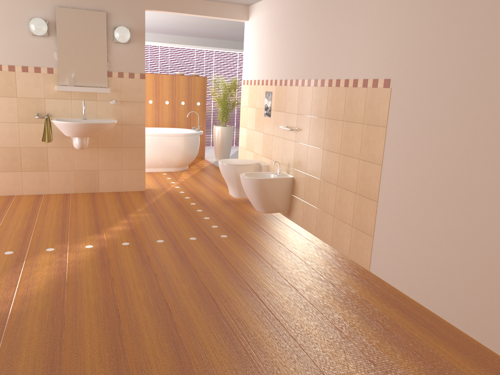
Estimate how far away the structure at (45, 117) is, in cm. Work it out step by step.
Opposite edges: (35, 115), (50, 116)
True size: about 15.5 cm
Size in the image = sqrt((50 - 35)^2 + (116 - 115)^2) = 15 px
Focal length: about 430 px
Distance = focal length * true size / size in the image = 430 * 15.5 / 15 = 444.3 cm
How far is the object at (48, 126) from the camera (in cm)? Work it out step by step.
Opposite edges: (49, 114), (45, 142)
True size: about 30.1 cm
Size in the image = sqrt((49 - 45)^2 + (142 - 114)^2) = 28 px
Distance = focal length * true size / size in the image = 430 * 30.1 / 28 = 462.2 cm
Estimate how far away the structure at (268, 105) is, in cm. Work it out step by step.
Opposite edges: (268, 91), (267, 116)
True size: about 28.2 cm
Size in the image = sqrt((268 - 267)^2 + (116 - 91)^2) = 25 px
Distance = focal length * true size / size in the image = 430 * 28.2 / 25 = 485.0 cm
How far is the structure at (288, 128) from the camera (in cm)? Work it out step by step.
Opposite edges: (279, 126), (298, 130)
True size: about 19.0 cm
Size in the image = sqrt((298 - 279)^2 + (130 - 126)^2) = 19 px
Distance = focal length * true size / size in the image = 430 * 19.0 / 19 = 430.0 cm
